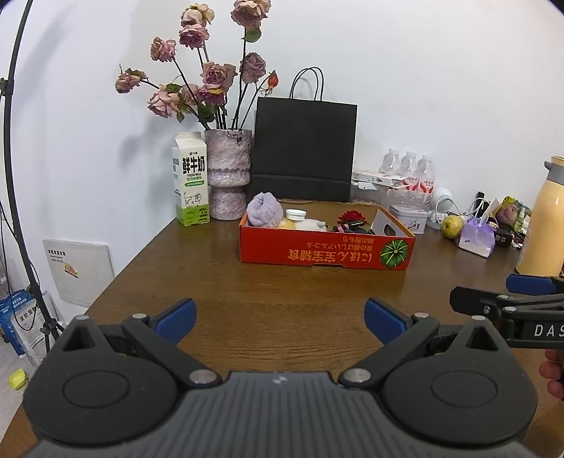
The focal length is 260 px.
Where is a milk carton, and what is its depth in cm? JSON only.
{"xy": [190, 152], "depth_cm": 58.1}
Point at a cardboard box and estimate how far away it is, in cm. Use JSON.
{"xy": [261, 245], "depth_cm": 46.0}
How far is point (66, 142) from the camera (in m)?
0.693
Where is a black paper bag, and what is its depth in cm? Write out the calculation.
Pixel: (302, 152)
Opposite edges: (254, 146), (353, 155)
Apparent size = sqrt((353 - 254)**2 + (155 - 146)**2) = 99 px
Physical size ~ 24.9 cm
Distance = focal length * physical size / apparent size = 260 * 24.9 / 99 = 65.4 cm
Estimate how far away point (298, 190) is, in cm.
66.4
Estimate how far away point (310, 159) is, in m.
0.635
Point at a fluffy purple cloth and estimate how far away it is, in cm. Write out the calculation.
Pixel: (265, 212)
Opposite edges: (246, 210), (282, 210)
Apparent size = 282 - 246 = 36 px
Physical size ~ 7.0 cm
Distance = focal length * physical size / apparent size = 260 * 7.0 / 36 = 50.6 cm
